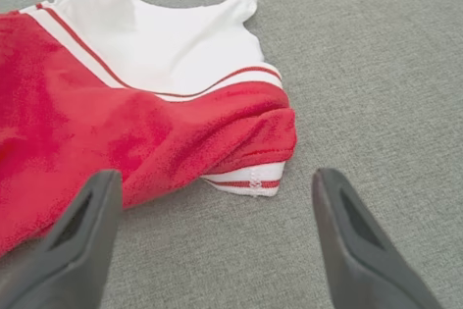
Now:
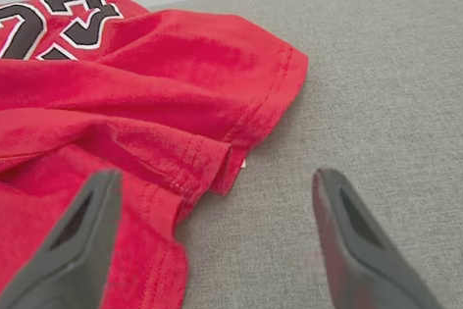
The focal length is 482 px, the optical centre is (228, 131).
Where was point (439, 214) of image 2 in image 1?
hidden
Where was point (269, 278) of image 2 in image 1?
hidden
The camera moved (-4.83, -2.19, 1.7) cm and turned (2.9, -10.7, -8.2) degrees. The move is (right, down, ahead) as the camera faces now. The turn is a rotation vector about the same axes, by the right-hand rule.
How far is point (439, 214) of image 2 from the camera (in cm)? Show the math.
Same point in image 1: hidden, so can't triangulate
Depth ≈ 22.1 cm
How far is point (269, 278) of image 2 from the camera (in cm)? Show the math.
Same point in image 1: hidden, so can't triangulate
Depth ≈ 21.0 cm
